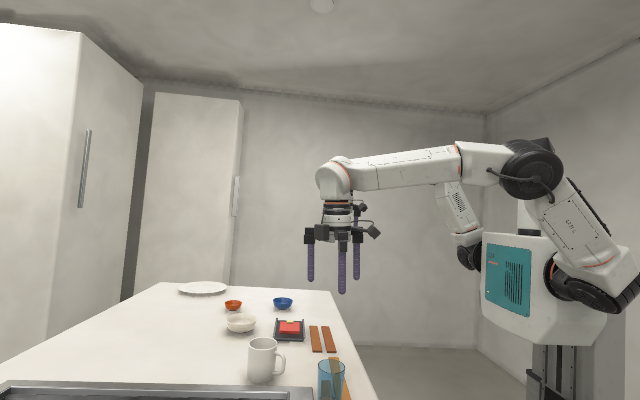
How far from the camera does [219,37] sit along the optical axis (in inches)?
87.19

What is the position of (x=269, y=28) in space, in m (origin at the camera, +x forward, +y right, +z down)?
(2.060, -0.367, -1.247)

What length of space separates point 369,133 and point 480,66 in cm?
120.9

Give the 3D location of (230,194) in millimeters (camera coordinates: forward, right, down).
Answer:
(2756, -871, -54)

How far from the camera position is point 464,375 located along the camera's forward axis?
261.9 centimetres

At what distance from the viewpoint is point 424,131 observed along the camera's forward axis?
10.727 feet

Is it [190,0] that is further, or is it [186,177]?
[186,177]

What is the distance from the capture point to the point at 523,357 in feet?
8.440

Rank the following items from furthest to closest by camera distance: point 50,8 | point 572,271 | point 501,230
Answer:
point 501,230
point 50,8
point 572,271

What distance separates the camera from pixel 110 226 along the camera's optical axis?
2.387m

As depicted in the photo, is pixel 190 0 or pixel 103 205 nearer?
pixel 190 0

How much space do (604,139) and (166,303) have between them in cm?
300.5

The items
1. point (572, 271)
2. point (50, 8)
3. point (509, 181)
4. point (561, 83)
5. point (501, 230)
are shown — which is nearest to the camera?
point (509, 181)

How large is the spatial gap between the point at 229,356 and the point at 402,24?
7.021 feet

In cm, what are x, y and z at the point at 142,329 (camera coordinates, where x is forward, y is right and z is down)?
(105.9, -66.3, 48.4)

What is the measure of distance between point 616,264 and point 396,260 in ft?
8.661

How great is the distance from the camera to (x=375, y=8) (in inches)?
70.37

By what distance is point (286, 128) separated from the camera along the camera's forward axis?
3130 mm

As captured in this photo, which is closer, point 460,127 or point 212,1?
point 212,1

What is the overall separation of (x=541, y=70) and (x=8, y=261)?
4133 millimetres

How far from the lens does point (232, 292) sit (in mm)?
1612

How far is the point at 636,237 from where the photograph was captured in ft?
5.899

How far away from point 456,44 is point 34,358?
107.88 inches
